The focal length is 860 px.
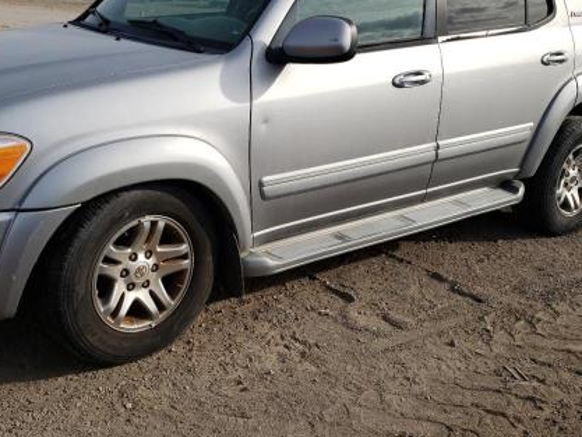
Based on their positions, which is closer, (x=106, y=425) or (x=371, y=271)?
(x=106, y=425)

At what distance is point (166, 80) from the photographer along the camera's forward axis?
3.44 metres

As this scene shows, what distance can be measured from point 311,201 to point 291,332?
62 centimetres

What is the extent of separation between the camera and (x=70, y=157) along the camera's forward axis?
315cm

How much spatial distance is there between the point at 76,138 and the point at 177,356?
3.63 feet

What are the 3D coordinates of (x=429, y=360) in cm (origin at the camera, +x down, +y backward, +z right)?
(63, -382, 61)

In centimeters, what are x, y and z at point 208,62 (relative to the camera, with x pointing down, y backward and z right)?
(-66, -361, -35)

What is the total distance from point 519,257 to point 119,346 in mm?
2662

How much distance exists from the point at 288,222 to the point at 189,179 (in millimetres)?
679

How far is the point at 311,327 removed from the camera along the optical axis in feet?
13.3

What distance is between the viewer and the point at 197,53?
147 inches

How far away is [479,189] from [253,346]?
6.11ft

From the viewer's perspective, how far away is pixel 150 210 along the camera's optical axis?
342 centimetres

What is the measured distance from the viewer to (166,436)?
314 centimetres

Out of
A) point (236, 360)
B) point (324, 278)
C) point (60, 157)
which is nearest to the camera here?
point (60, 157)

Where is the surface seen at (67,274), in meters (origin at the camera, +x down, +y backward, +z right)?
(0.21, -3.24, -0.85)

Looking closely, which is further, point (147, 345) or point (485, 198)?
point (485, 198)

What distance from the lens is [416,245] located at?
5.25 meters

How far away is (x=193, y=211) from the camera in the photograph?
3629 mm

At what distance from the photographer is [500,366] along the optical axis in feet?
12.5

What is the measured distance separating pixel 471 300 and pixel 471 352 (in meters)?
0.61

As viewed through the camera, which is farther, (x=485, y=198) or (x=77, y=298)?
(x=485, y=198)

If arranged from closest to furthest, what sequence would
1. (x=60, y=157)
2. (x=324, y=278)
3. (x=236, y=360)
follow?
1. (x=60, y=157)
2. (x=236, y=360)
3. (x=324, y=278)
